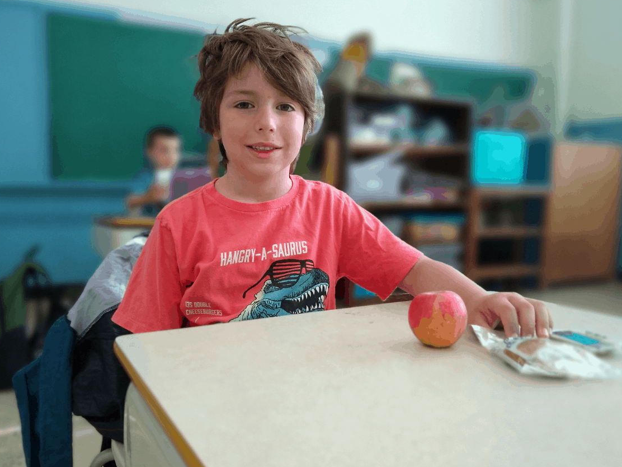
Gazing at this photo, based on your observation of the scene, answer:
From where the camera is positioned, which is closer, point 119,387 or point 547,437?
point 547,437

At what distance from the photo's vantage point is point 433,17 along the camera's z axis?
3.88m

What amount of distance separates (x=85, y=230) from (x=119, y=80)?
37.3 inches

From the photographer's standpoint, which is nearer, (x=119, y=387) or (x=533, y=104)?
(x=119, y=387)

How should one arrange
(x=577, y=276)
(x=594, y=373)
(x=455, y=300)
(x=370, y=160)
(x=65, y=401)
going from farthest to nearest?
(x=577, y=276) → (x=370, y=160) → (x=65, y=401) → (x=455, y=300) → (x=594, y=373)

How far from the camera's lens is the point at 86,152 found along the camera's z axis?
2.79 m

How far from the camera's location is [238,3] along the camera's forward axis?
10.4 feet

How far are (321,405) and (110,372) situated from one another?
501mm

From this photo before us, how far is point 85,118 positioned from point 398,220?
82.1 inches

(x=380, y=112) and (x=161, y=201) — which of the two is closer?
(x=161, y=201)

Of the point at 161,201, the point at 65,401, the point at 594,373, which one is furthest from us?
the point at 161,201

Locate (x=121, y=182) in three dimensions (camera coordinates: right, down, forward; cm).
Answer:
(-120, -33, 292)

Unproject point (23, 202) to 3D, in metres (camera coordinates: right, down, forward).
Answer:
(-1.69, -0.18, 2.71)

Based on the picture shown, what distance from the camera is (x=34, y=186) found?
2.70 meters

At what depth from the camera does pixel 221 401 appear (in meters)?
0.40

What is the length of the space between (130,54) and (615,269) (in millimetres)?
4314

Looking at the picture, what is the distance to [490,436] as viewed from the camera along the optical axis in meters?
0.34

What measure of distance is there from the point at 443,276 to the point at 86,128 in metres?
2.64

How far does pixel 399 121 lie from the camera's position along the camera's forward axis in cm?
313

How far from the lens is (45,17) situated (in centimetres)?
262

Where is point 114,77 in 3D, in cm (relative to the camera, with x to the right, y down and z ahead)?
(-120, -95, 280)

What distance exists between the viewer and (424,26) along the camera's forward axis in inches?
151

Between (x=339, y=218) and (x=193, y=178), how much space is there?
1396 mm
